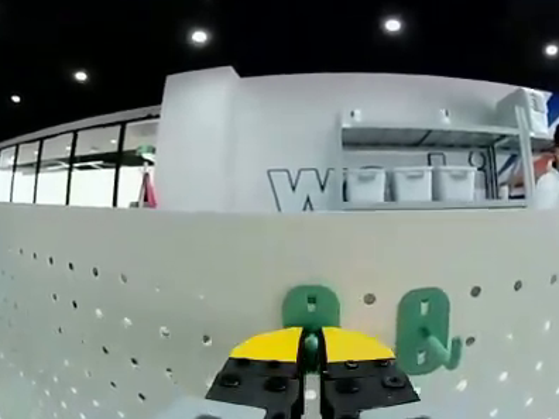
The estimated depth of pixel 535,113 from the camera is 173 centimeters.
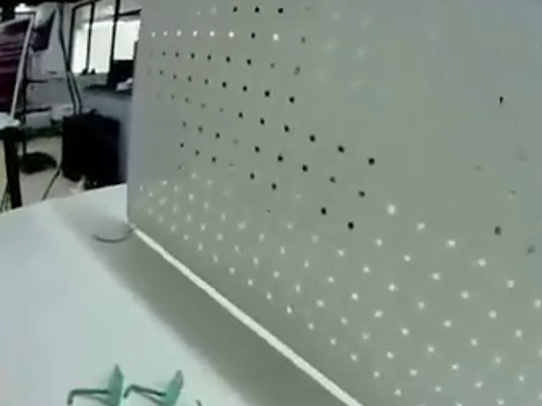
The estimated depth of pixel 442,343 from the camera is 22 centimeters.
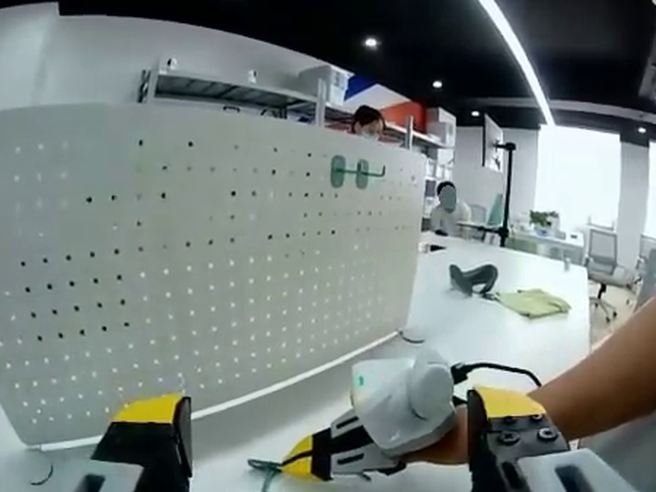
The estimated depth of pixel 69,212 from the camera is 21 centimeters.
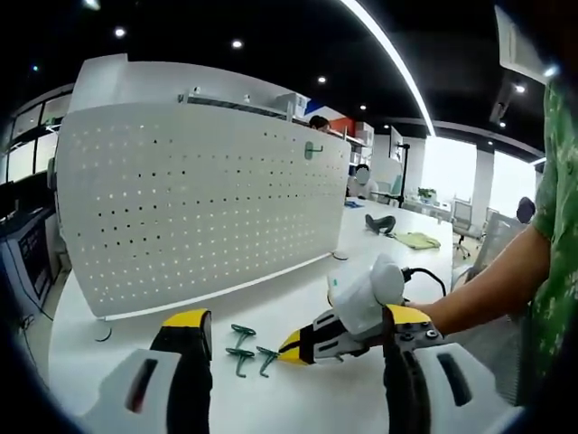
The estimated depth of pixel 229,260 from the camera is 37 centimeters.
